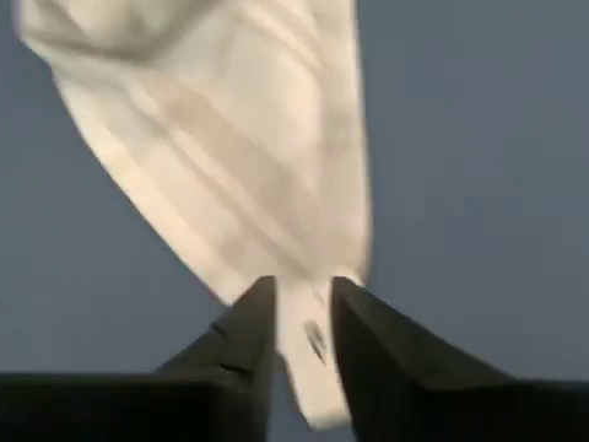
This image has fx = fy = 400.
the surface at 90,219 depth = 18.5 cm
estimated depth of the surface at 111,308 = 16.9 cm
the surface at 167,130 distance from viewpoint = 19.2 cm
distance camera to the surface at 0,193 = 19.6 cm
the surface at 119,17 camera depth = 18.5 cm
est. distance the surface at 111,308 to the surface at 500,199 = 17.0 cm
